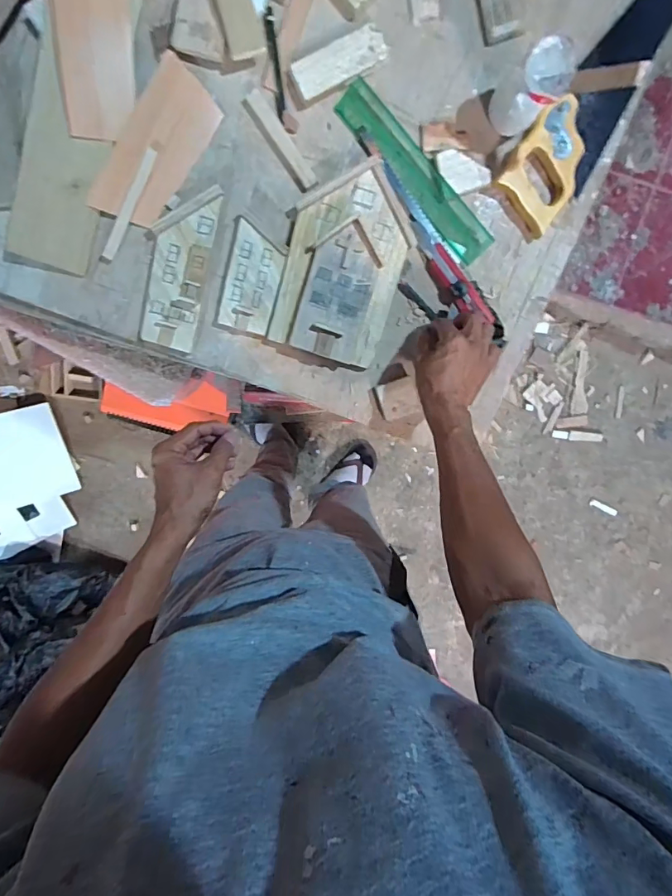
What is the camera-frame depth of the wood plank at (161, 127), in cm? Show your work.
Edges: (180, 60), (97, 211)
Physical size parallel to the image plane ≈ 20.6 cm
Apparent size = √((180 − 97)² + (211 − 60)²) = 172 px
Focal length ≈ 460 px
Distance = focal length × physical size / apparent size = 460 × 20.6 / 172 = 55.1 cm
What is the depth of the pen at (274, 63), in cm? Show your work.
Edges: (267, 6), (283, 124)
Physical size parallel to the image plane ≈ 14.0 cm
Apparent size = √((283 − 267)² + (124 − 6)²) = 119 px
Distance = focal length × physical size / apparent size = 460 × 14.0 / 119 = 54.1 cm
